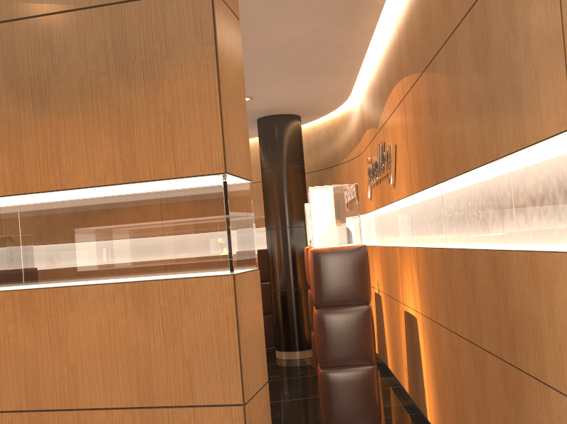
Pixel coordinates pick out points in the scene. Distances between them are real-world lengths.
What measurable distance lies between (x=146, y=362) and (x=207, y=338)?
0.91 ft

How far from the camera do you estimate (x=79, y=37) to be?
8.72 ft

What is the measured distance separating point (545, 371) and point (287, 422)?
3421 millimetres

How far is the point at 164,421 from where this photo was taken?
8.29ft

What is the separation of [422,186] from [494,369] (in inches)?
65.6

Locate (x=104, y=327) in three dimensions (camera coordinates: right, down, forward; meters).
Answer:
(-0.74, 0.47, 2.59)

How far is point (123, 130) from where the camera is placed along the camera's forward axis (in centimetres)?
260

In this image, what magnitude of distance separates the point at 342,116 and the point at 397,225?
3301 mm

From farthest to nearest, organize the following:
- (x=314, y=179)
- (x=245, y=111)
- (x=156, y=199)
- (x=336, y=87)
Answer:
1. (x=314, y=179)
2. (x=336, y=87)
3. (x=245, y=111)
4. (x=156, y=199)

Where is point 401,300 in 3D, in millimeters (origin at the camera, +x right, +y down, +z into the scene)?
(1068, 798, 5677)

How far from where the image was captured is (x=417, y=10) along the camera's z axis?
4170 mm

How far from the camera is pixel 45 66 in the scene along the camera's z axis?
2.69 meters

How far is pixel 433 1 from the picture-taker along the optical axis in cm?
372

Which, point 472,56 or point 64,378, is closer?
point 64,378

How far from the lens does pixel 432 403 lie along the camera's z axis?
4.63m

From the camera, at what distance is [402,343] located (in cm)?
582

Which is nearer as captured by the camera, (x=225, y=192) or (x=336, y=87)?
(x=225, y=192)

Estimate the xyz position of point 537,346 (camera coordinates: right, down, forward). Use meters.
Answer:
(1.00, 0.53, 2.46)

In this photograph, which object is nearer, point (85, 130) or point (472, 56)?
point (85, 130)

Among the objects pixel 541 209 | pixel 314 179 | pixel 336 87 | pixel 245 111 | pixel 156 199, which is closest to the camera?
pixel 541 209

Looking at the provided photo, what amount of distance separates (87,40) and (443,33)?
195cm

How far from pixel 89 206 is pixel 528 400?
2.00 m

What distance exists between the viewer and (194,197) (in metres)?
2.54
